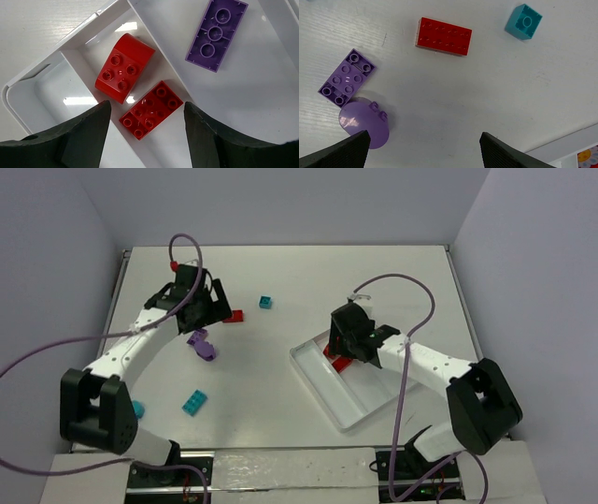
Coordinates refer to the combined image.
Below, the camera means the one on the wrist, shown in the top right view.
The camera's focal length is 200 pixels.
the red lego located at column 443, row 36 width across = 32 mm.
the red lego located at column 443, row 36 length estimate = 64 mm.
